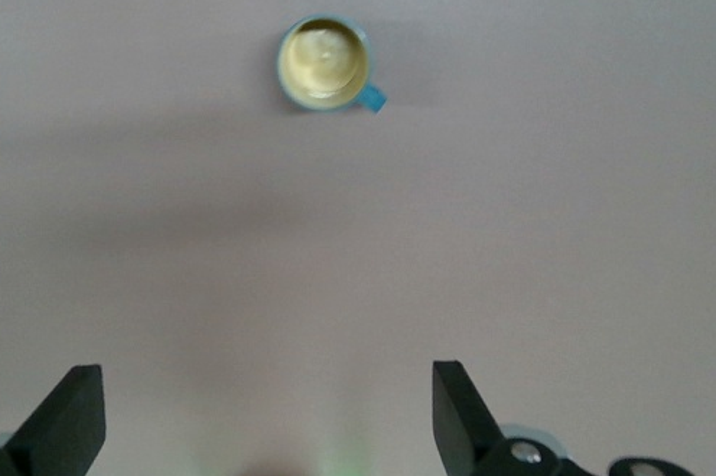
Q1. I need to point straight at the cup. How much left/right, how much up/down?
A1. 35 mm right, 128 mm up

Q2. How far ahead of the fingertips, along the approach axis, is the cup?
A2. 421 mm

